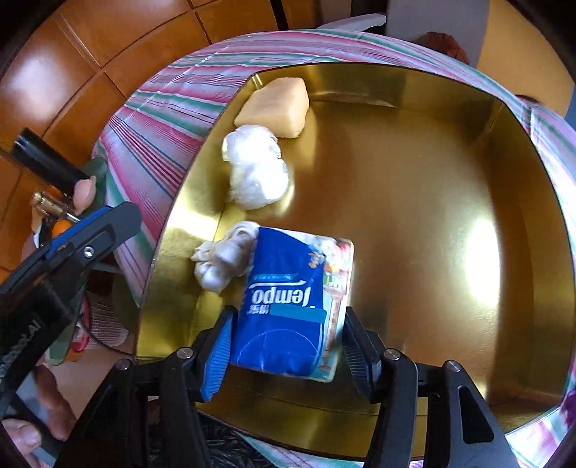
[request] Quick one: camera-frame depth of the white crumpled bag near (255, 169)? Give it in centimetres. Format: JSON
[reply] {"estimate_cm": 14.6}
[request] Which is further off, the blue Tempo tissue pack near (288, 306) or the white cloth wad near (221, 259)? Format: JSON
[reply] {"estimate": "white cloth wad"}
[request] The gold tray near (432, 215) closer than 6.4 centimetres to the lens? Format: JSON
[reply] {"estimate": false}
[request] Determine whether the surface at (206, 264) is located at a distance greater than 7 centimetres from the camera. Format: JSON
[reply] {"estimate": true}
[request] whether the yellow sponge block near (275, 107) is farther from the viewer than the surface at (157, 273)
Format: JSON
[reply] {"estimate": true}
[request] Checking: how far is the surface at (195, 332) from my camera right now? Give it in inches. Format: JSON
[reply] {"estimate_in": 5.6}
